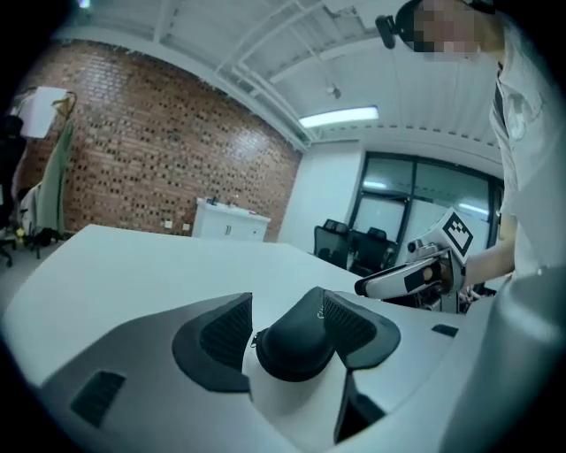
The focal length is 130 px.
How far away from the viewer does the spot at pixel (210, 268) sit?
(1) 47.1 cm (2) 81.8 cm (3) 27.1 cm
(3) 27.1 cm
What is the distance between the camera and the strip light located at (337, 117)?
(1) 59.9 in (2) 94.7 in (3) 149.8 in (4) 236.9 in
(1) 59.9 in
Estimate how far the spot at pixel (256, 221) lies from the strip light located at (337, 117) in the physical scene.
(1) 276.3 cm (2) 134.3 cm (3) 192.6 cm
(3) 192.6 cm
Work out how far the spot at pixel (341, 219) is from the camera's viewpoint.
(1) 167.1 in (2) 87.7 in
(2) 87.7 in
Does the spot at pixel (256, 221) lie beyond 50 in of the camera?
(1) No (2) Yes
(2) Yes
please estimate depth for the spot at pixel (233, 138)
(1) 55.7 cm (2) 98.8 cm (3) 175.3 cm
(3) 175.3 cm
